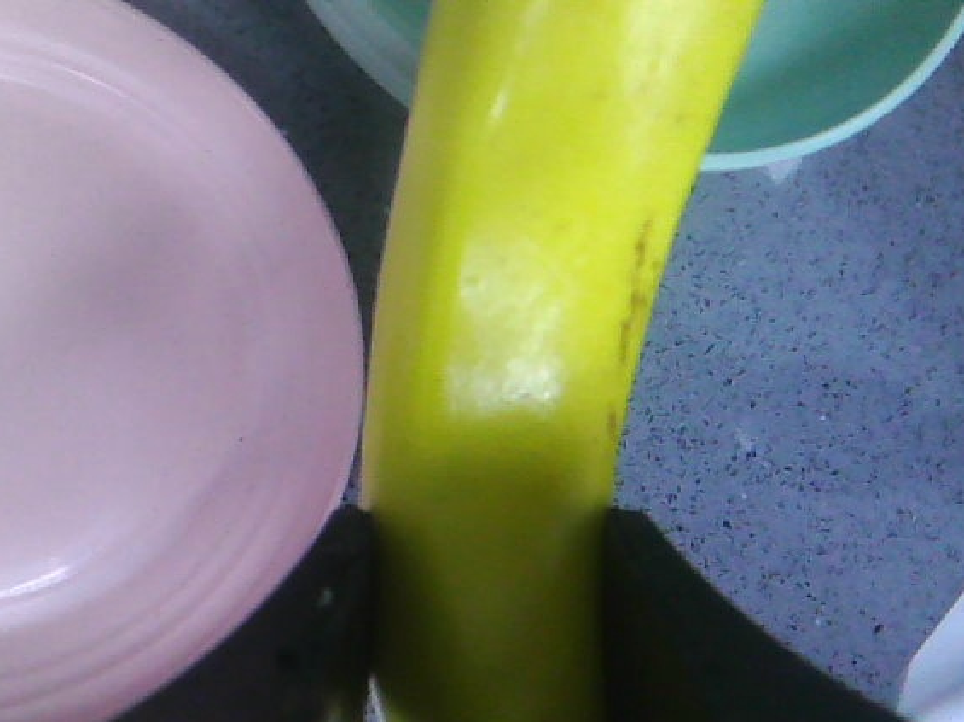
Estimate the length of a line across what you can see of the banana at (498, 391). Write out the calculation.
Physical span ≈ 3.4 cm
Endpoints: (370, 367), (623, 415)
Apparent span = sqrt((623 - 370)^2 + (415 - 367)^2) = 258 px
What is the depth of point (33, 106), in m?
0.212
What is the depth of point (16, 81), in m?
0.209
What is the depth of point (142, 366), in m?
0.222
